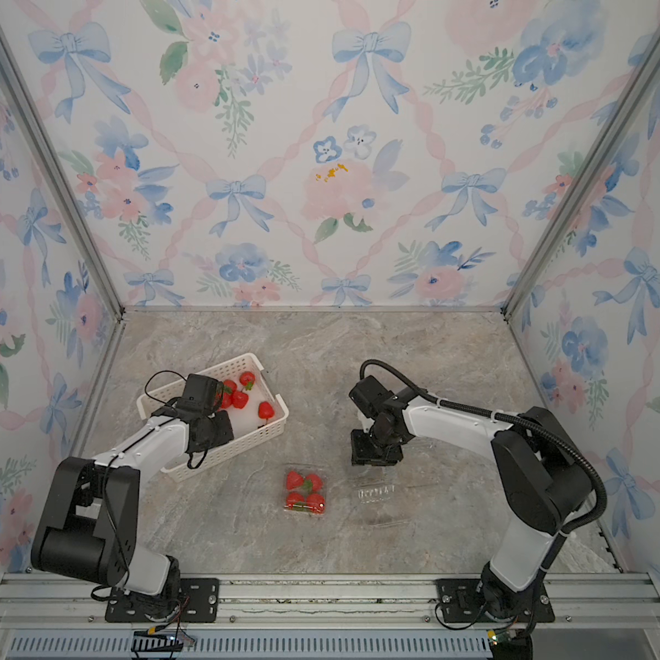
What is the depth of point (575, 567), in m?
0.800
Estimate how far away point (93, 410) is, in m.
1.040
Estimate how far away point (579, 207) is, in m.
0.974
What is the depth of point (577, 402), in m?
0.988
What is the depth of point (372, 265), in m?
1.153
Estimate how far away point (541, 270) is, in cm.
111.9
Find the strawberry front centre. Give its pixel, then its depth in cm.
(315, 502), 83.8 cm
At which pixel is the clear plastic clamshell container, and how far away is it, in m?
(306, 491), 0.871 m
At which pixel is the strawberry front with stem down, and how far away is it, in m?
(296, 500), 0.843 m
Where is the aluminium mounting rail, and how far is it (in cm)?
(246, 601), 77.2 cm
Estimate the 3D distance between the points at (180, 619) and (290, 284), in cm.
85.0
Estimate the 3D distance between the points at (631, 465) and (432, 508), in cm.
40.7
